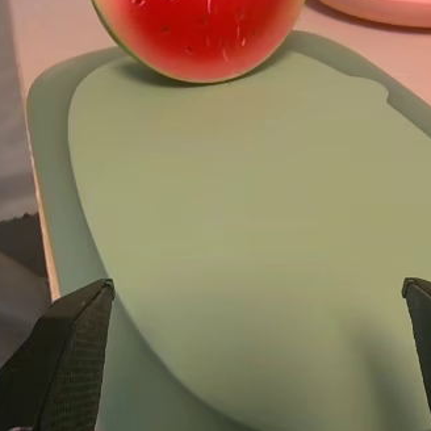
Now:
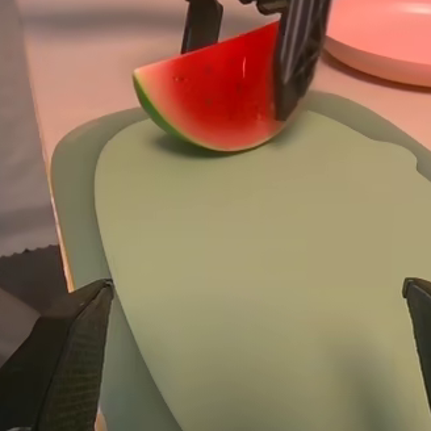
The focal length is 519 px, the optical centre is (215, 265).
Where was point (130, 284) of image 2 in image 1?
[98, 209]
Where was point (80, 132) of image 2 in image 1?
[57, 72]
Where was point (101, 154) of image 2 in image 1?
[76, 92]
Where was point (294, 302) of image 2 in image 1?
[255, 223]
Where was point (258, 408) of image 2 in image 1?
[212, 315]
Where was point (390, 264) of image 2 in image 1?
[351, 188]
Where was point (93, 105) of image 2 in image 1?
[71, 48]
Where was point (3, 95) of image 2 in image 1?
out of view
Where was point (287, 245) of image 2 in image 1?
[251, 172]
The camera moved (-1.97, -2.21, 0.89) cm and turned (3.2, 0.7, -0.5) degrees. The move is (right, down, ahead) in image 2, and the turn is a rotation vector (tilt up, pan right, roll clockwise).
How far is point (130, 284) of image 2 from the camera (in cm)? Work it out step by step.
In image 1: (98, 209)
Lens distortion: small
Corrected for the turn = (98, 209) rotated by (-3.2, -0.7, 0.5) degrees = (92, 237)
Shift in y = 237 - 284 = -47 px
Pixels from centre = 237 - 265 = -28 px
Depth = (focal length × move down - pixels from centre × move ahead) / shift = (519 × (-2.21) - (-28) × 0.89) / (-47) = (-1146.99 - (-24.92)) / (-47) = -1122.07 / (-47) = 23.9 cm
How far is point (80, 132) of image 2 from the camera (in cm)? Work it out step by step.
In image 1: (57, 72)
Lens distortion: small
Corrected for the turn = (57, 72) rotated by (-3.2, -0.7, 0.5) degrees = (55, 102)
Shift in y = 102 - 132 = -30 px
Pixels from centre = 102 - 265 = -163 px
Depth = (focal length × move down - pixels from centre × move ahead) / shift = (519 × (-2.21) - (-163) × 0.89) / (-30) = (-1146.99 - (-145.07)) / (-30) = -1001.92 / (-30) = 33.4 cm
